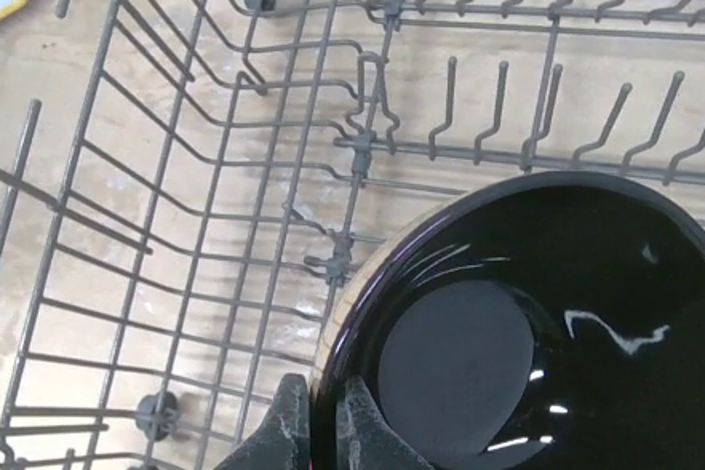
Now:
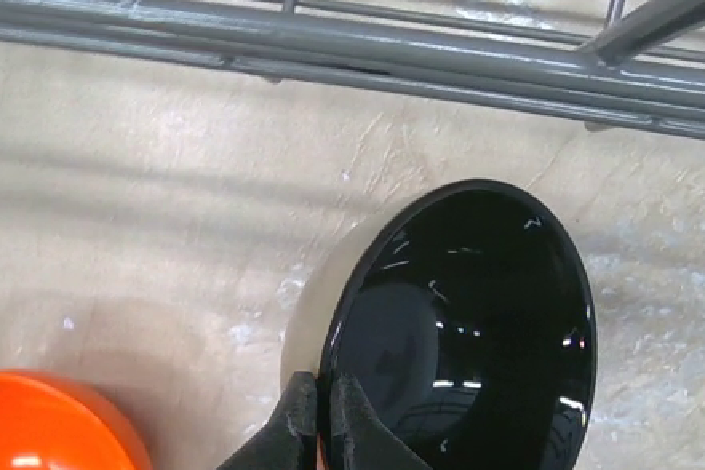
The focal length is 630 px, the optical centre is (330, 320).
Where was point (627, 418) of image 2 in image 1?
out of view
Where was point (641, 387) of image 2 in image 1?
out of view
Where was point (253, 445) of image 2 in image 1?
on the gripper
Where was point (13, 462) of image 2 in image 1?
out of view
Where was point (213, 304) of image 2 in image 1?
out of view
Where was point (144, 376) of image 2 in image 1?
out of view
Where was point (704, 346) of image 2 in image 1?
out of view
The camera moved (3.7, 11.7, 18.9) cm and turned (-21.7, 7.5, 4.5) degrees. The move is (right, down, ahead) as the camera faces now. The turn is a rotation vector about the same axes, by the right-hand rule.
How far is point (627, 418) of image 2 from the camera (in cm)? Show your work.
In image 1: out of view, so can't triangulate
Estimated depth ≈ 26.8 cm
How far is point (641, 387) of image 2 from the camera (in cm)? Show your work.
In image 1: out of view, so can't triangulate
Estimated depth ≈ 26.4 cm
